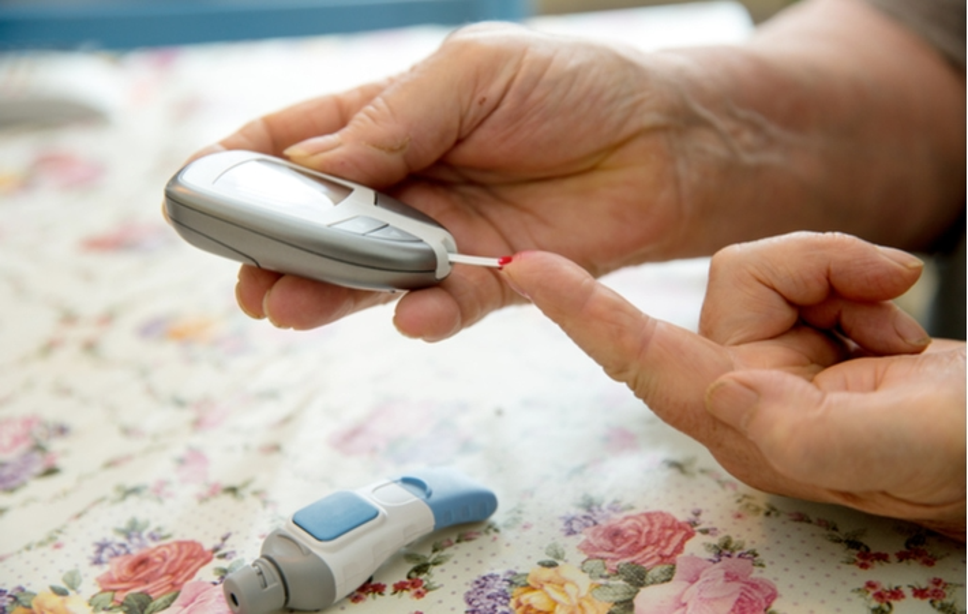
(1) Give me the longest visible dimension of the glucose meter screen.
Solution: Best guess, 40 mm.
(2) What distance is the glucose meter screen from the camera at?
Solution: Roughly 414 mm.
